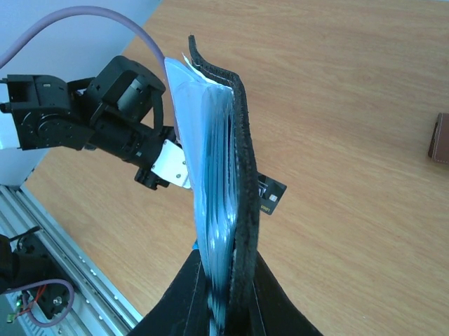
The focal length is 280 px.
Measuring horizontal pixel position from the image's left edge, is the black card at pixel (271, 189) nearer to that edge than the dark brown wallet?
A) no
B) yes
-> B
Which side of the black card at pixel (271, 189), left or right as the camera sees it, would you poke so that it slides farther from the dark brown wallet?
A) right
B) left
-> A
